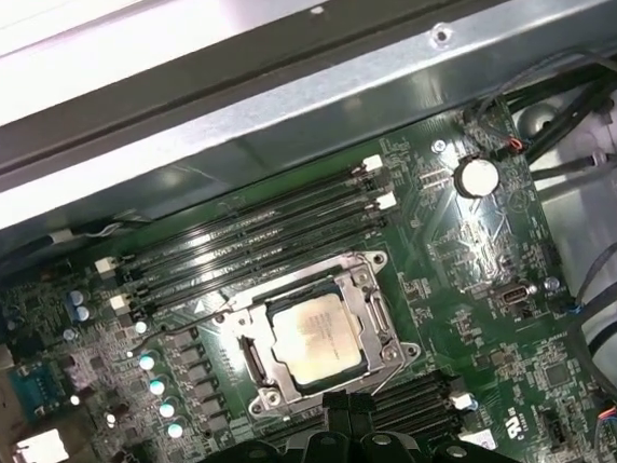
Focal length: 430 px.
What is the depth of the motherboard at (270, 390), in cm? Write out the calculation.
Physical span: about 29.4 cm
Edge pixels: (89, 448), (568, 295)
Apparent span = sqrt((568 - 89)^2 + (448 - 295)^2) = 503 px
Distance from the camera = focal length * physical span / apparent span = 430 * 29.4 / 503 = 25.1 cm
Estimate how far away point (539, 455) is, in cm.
25.4
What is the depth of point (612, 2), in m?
0.09
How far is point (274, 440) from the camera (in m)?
0.25
